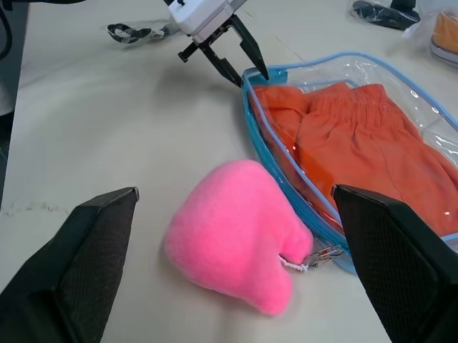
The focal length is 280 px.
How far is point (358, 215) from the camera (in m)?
0.084
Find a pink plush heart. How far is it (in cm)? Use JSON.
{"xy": [230, 232], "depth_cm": 16.2}
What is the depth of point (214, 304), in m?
0.184
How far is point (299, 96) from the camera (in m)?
0.319
